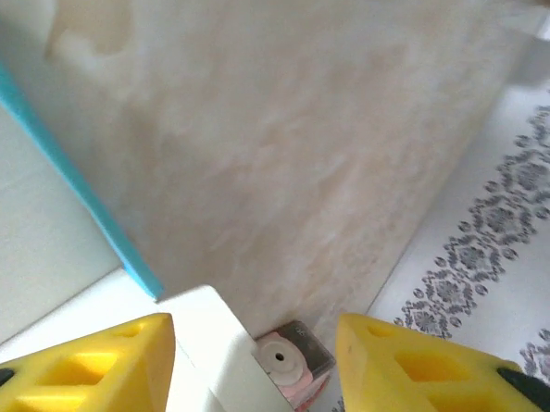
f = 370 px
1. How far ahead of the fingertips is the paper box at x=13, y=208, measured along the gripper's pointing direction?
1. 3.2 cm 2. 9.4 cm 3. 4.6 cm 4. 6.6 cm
3. 4.6 cm
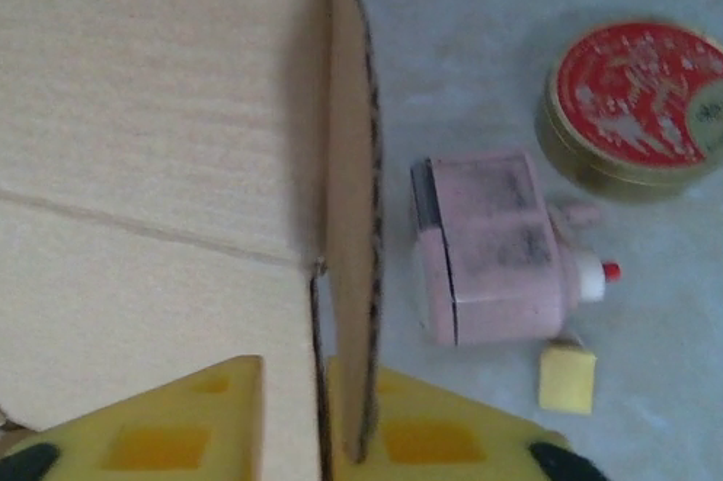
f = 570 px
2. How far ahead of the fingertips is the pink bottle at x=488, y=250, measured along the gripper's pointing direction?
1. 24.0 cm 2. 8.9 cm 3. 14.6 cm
3. 14.6 cm
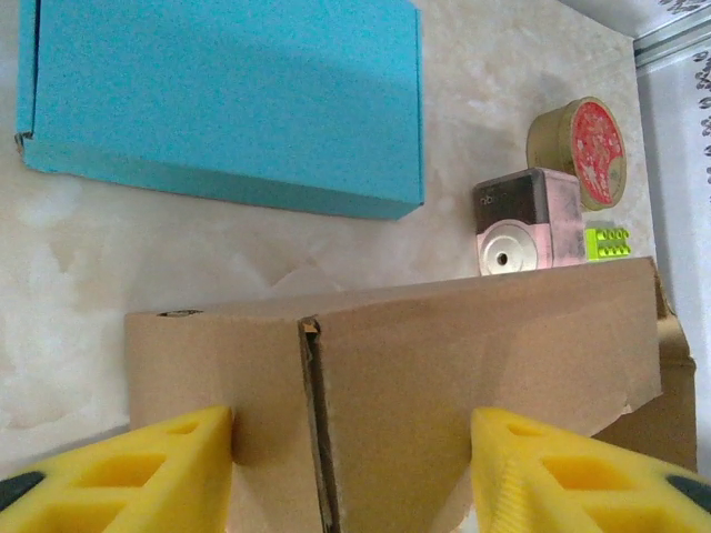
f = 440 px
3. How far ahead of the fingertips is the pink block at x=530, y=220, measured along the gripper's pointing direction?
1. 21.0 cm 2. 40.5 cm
1. 21.0 cm
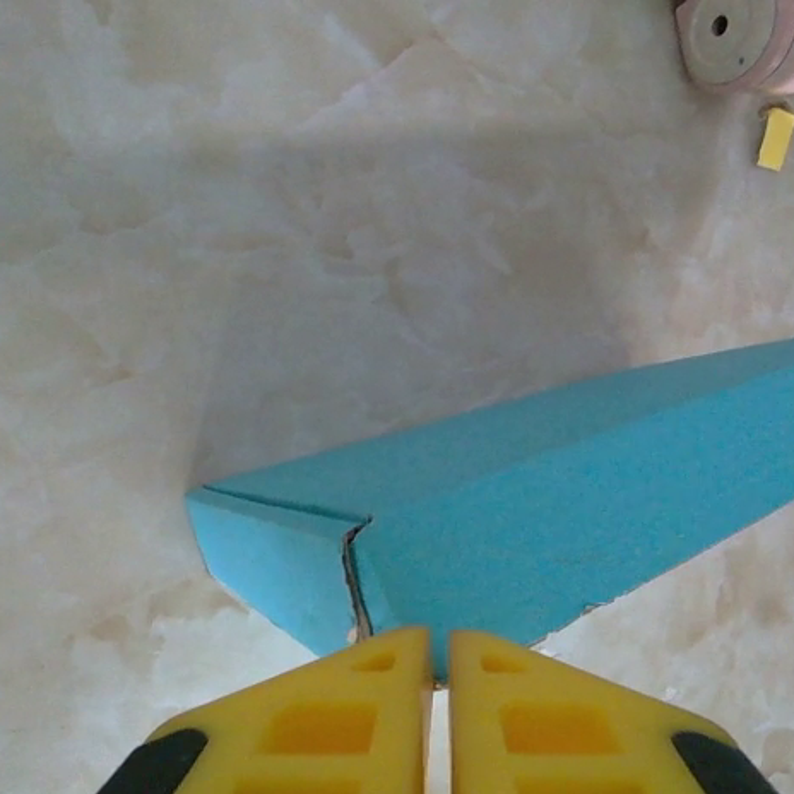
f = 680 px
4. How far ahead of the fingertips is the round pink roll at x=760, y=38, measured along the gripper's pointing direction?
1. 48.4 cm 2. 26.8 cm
2. 26.8 cm
